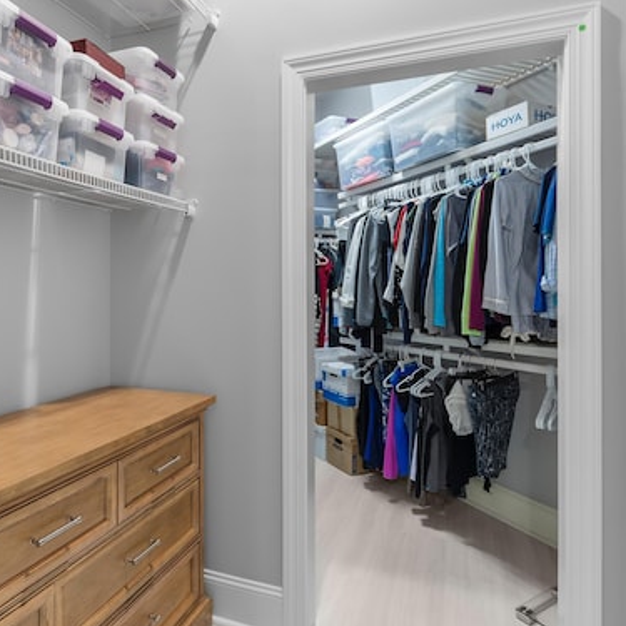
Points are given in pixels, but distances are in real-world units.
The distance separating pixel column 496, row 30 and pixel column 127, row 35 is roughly 1.19 m.
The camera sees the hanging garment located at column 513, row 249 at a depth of 2.20 m.
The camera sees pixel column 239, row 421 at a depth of 1.93 m.
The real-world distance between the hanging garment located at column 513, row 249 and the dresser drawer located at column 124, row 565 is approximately 1.67 m.
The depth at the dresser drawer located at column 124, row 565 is 1.49 m.
